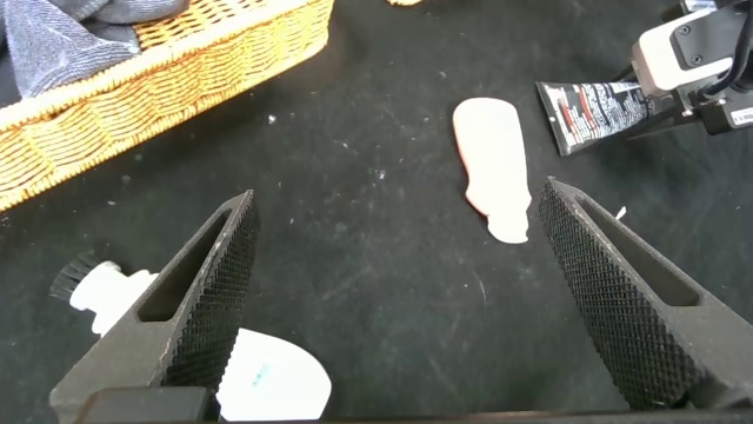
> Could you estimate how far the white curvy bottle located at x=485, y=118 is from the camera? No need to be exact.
From the lens, the white curvy bottle located at x=485, y=118 is about 30 cm away.
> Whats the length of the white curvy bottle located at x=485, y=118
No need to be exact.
Measured along its longest side, the white curvy bottle located at x=485, y=118 is about 12 cm.
